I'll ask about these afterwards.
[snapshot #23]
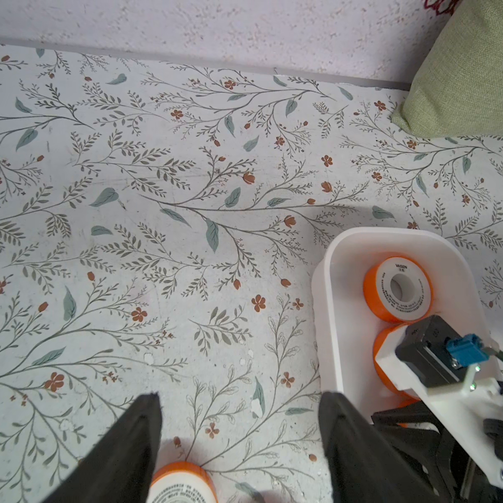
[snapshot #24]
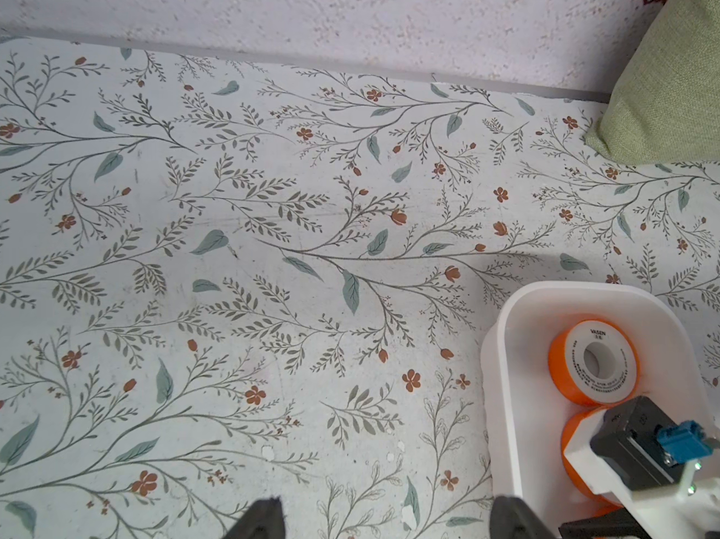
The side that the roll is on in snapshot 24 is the right.
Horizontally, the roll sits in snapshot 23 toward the right.
